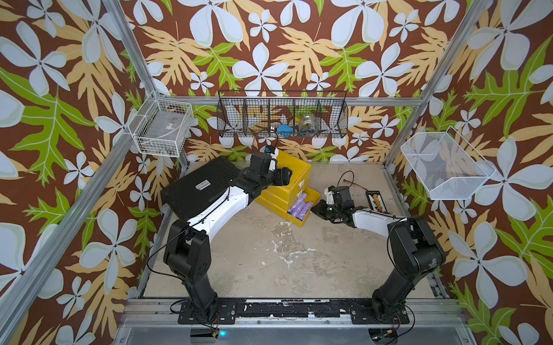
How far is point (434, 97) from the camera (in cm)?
91.1
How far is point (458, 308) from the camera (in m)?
0.787
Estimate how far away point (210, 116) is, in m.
1.032
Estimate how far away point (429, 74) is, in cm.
88.5
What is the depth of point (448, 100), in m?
0.835
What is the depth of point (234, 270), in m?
0.858
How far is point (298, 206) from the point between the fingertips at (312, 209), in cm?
6.5
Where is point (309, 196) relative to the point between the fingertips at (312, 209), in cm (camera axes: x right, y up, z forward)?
-0.1, 5.9, 6.2
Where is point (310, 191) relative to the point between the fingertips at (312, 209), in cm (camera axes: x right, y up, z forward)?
0.5, 8.1, 6.0
